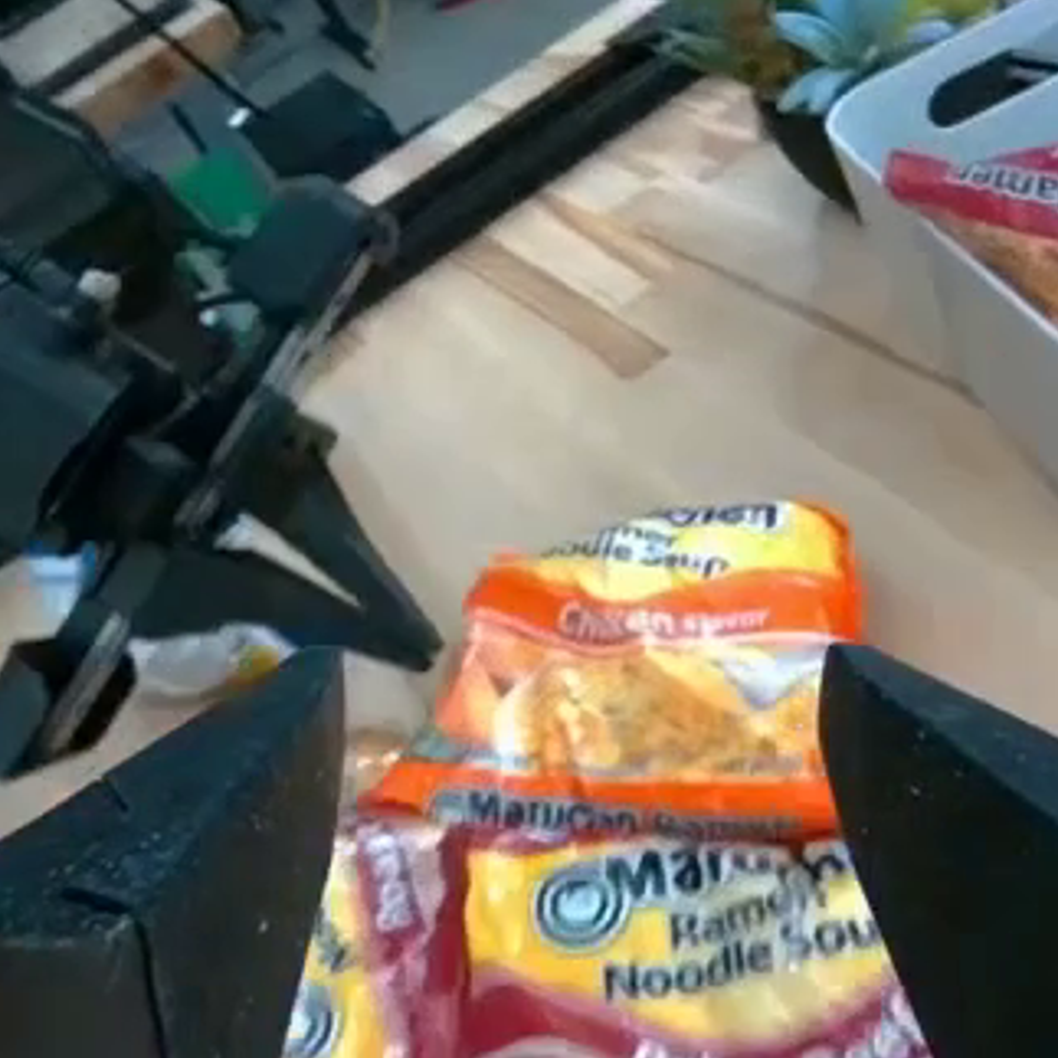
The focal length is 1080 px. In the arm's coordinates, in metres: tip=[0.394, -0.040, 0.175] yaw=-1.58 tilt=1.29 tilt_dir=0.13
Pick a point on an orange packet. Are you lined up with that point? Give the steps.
Orange packet: pixel (627, 712)
Where the gripper would land if it went straight down: below the picture
Gap right in the picture: about -0.040 m
Gap up in the picture: about 0.113 m
Picture right, in the arm's axes = (cos(yaw), sin(yaw)) = (cos(-1.58), sin(-1.58)) = (-0.009, -1.000)
Picture up, in the arm's axes = (-sin(yaw), cos(yaw)) = (1.000, -0.009)
Move = gap right * picture right + gap up * picture up = -0.040 * (-0.009, -1.000) + 0.113 * (1.000, -0.009) = (0.113, 0.039) m
Goal = tip + move = (0.394, -0.040) + (0.113, 0.039) = (0.507, -0.001) m
Length of the move = sqrt(0.113^2 + 0.039^2) = 0.120 m
Lined up (within 0.02 m)? 0.120 >= 0.02, so no
